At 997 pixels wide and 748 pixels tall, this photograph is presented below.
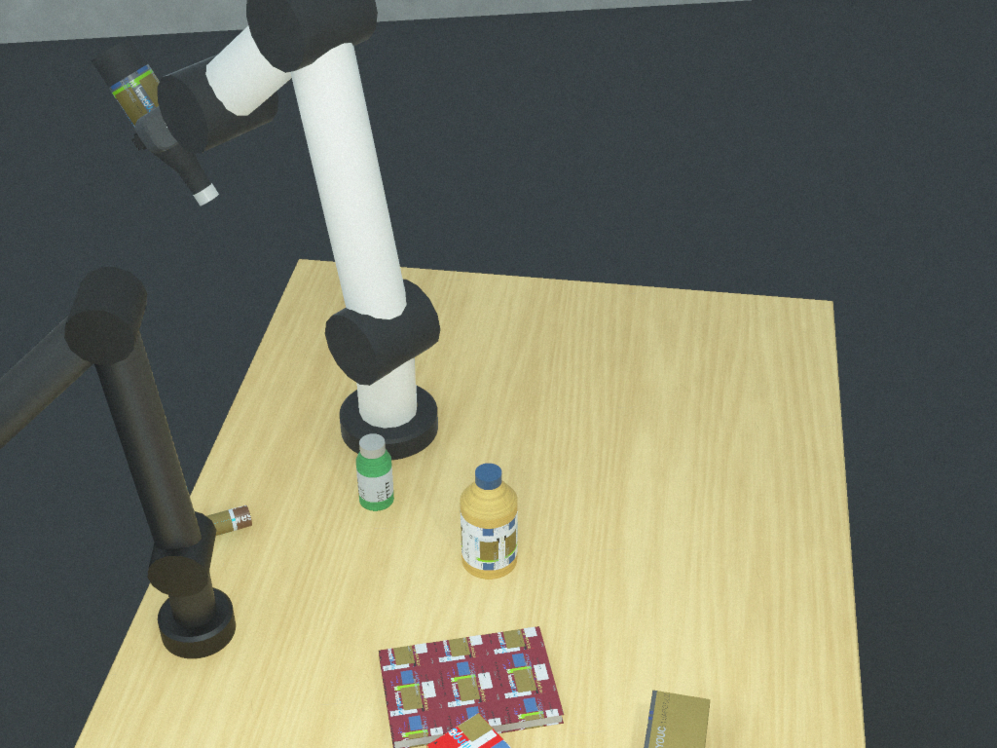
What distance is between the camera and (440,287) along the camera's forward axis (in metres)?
2.05

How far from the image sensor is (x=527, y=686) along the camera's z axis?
57.28 inches

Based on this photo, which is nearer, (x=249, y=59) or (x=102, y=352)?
(x=102, y=352)

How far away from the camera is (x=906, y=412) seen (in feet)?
9.06

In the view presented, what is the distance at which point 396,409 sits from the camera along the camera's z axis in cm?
173.3

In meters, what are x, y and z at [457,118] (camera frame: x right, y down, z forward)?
(-0.111, -0.685, 3.723)

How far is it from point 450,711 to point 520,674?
0.09 meters

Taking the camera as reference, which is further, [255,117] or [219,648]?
[255,117]

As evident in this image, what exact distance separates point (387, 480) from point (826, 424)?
0.58 m

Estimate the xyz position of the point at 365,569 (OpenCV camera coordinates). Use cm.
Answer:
(-15.4, 22.6, 160.7)

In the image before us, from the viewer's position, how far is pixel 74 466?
104.34 inches

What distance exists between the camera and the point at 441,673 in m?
1.47

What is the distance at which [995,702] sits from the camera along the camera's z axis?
2.21 meters

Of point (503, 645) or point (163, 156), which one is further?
point (163, 156)

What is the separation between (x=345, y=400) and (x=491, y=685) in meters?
0.48

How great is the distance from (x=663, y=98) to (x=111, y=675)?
269.8 cm

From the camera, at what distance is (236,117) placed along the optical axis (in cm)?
160.9
